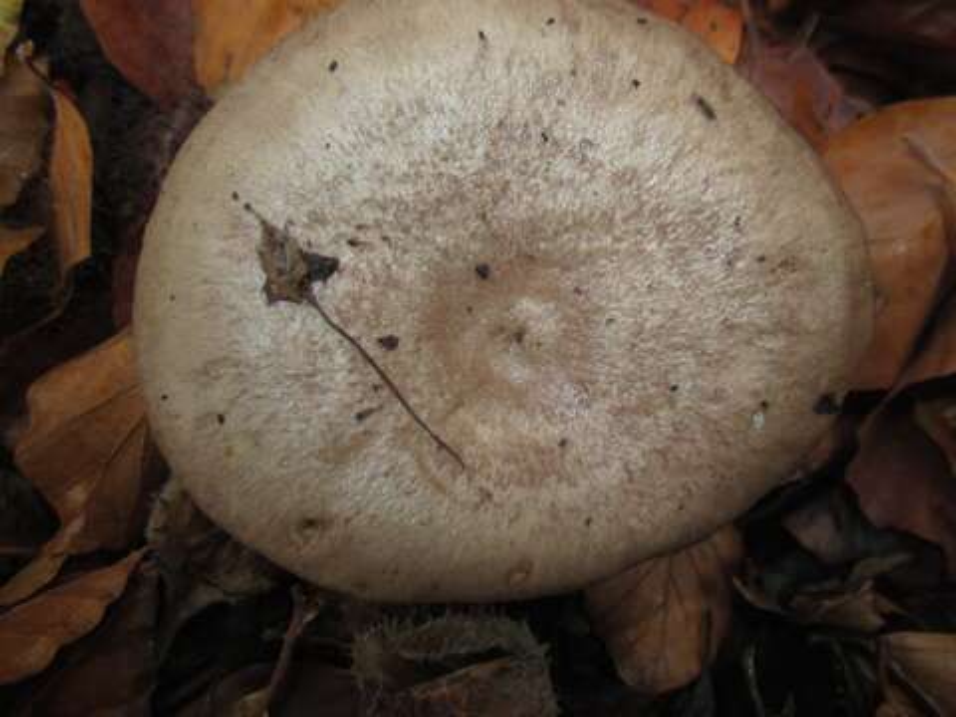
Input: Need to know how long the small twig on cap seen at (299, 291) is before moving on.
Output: Around 4.0 centimeters
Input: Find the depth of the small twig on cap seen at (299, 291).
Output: Around 16.2 centimeters
